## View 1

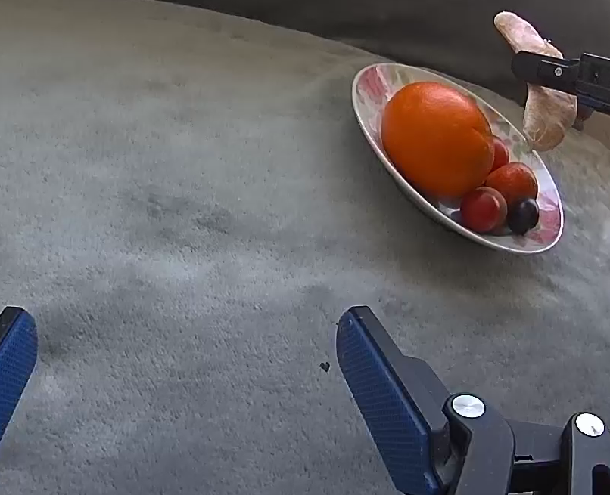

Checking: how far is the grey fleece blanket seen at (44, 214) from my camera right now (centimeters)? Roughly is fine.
18 cm
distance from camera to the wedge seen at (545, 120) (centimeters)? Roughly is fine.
24 cm
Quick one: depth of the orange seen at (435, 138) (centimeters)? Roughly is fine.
25 cm
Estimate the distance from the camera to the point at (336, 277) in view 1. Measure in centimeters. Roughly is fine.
22 cm
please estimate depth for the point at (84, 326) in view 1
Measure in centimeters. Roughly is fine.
16 cm
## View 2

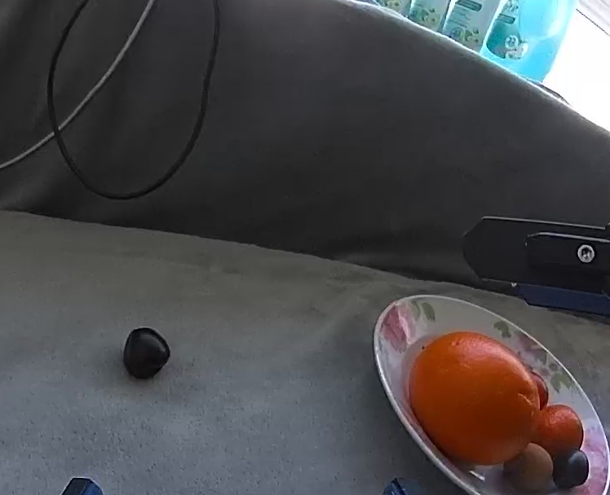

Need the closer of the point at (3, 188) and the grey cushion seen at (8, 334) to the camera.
the grey cushion seen at (8, 334)
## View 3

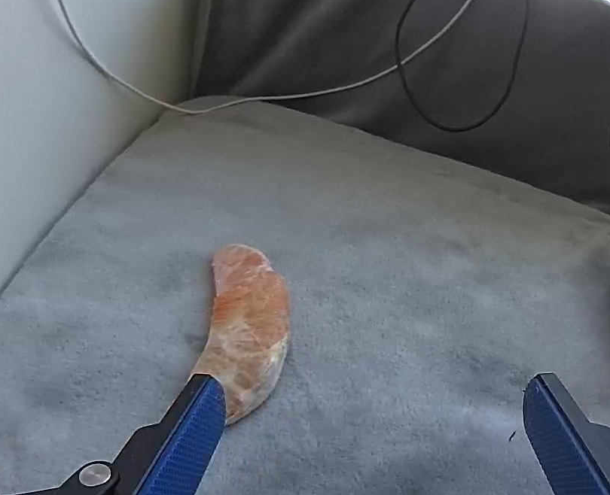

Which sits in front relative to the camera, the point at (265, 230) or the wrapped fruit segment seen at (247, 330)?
the wrapped fruit segment seen at (247, 330)
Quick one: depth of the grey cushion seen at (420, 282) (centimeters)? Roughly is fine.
27 cm
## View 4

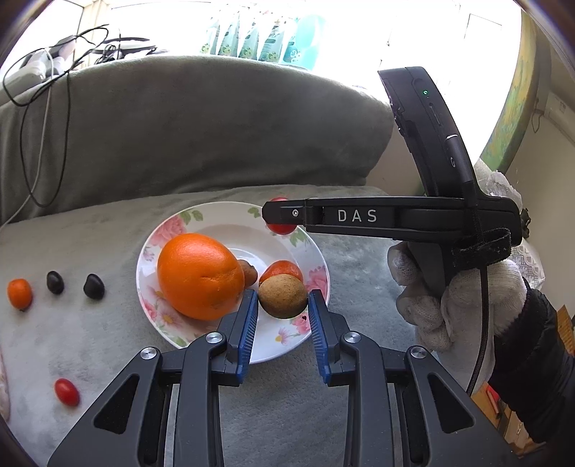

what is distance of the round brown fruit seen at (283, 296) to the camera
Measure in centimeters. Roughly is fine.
11 cm
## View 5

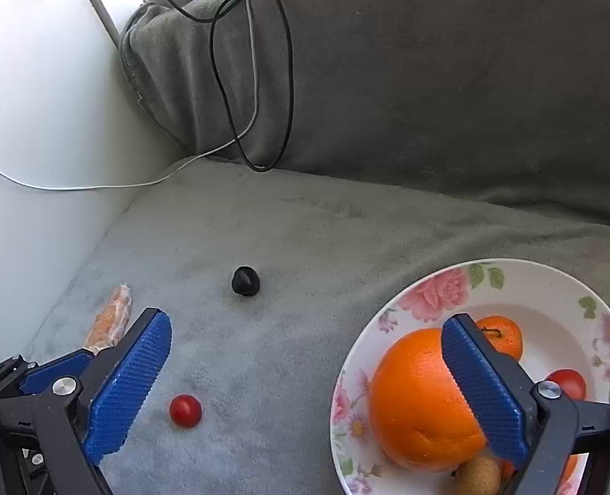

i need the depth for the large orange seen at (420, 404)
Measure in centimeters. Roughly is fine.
13 cm
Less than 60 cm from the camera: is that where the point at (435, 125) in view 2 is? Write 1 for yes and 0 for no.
1
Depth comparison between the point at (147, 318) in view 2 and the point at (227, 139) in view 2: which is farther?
the point at (227, 139) in view 2
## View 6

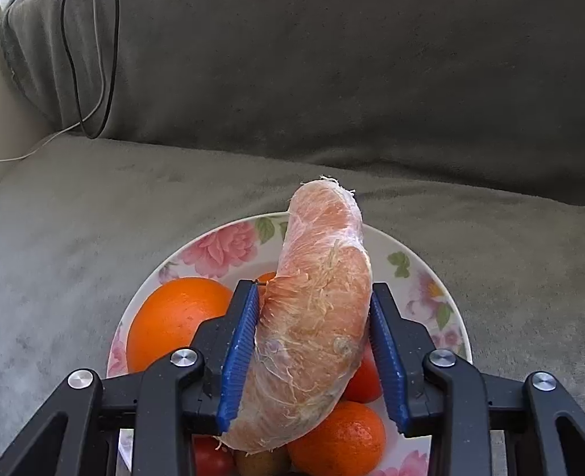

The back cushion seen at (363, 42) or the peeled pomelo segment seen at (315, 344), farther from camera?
the back cushion
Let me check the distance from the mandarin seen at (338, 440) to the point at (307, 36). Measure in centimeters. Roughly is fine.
23 cm
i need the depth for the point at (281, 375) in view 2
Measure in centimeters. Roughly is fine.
26 cm
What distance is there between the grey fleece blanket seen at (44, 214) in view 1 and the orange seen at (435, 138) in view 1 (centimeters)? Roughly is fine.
20 cm
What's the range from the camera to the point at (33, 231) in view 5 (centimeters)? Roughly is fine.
32 cm
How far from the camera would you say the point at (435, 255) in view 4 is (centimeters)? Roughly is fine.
10 cm
